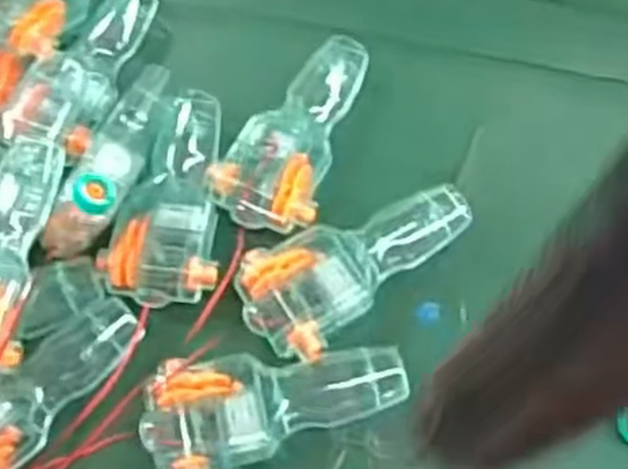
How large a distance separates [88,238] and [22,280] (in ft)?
0.160

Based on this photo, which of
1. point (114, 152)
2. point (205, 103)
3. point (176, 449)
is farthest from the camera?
point (205, 103)

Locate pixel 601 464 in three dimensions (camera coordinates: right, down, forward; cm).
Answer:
(13.6, 10.9, 41.2)

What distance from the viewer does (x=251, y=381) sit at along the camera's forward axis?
410 mm

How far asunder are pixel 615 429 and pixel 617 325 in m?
0.050

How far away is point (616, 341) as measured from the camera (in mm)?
421

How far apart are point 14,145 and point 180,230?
0.315 ft

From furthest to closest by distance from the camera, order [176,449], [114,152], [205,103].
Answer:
1. [205,103]
2. [114,152]
3. [176,449]

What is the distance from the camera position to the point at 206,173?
46.8 centimetres

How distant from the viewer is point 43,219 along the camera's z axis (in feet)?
1.400

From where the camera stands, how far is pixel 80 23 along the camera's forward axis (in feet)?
1.646

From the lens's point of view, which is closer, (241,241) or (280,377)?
(280,377)

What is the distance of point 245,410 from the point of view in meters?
0.407

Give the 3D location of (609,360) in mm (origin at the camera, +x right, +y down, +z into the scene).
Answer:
(143, 61, 420)

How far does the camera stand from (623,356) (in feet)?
1.376

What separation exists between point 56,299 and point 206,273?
0.258 ft

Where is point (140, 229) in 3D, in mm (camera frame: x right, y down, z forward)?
(-91, -3, 448)

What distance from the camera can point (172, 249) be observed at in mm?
451

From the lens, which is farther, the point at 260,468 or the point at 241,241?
the point at 241,241

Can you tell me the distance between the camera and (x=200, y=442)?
0.404 metres

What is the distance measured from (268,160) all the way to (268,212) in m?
0.031

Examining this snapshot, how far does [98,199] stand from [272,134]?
0.107 metres

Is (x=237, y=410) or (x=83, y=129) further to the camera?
(x=83, y=129)
